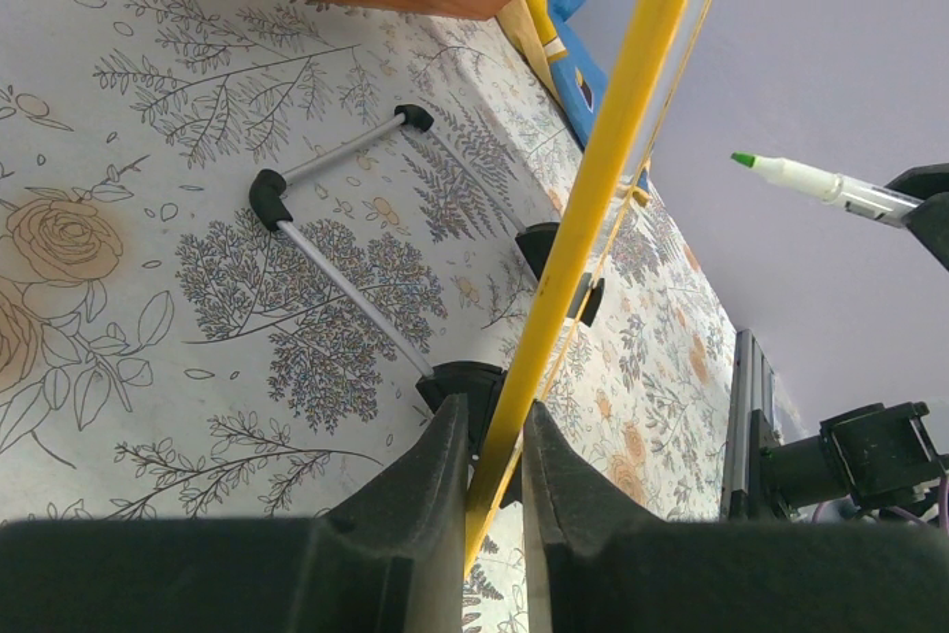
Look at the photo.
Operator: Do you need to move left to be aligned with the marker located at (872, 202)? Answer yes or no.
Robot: No
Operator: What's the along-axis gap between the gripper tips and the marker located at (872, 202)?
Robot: 2.8 inches
